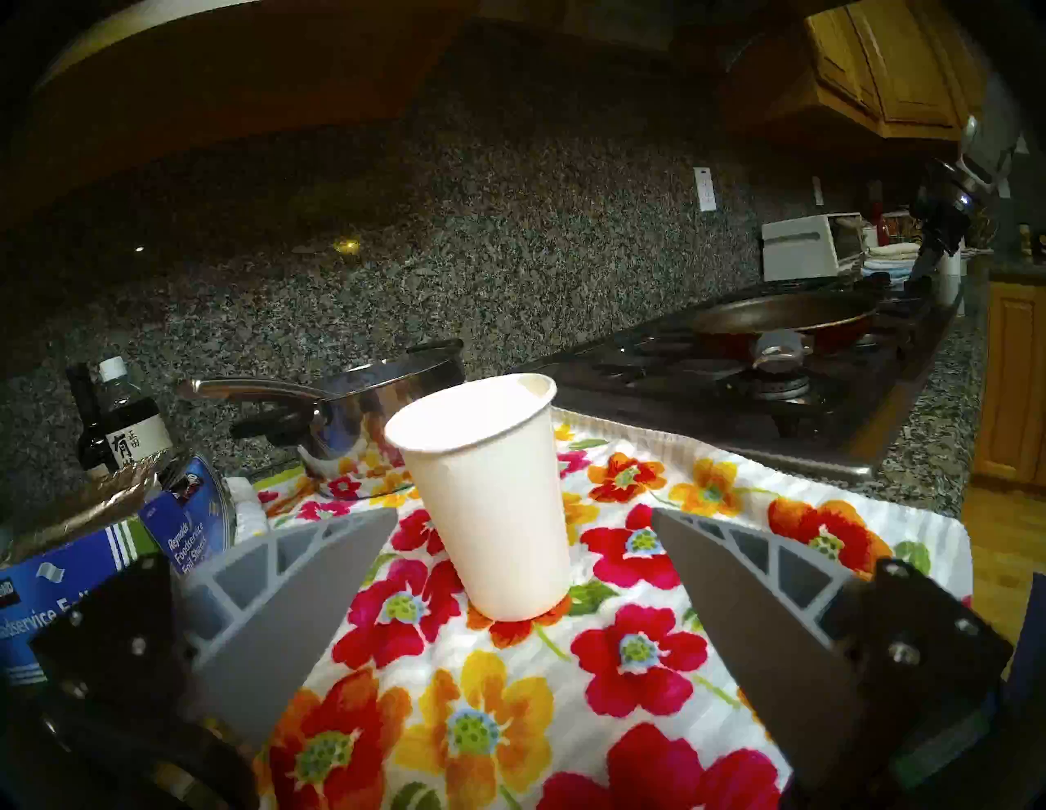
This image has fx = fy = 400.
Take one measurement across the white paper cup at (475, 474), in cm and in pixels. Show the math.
Real size: about 12.2 cm
Edge pixels: (468, 382), (486, 616)
Size in pixels = sqrt((486 - 468)^2 + (616 - 382)^2) = 235 px
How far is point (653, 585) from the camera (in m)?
0.19
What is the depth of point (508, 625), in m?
0.19
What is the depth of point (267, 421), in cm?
28.9
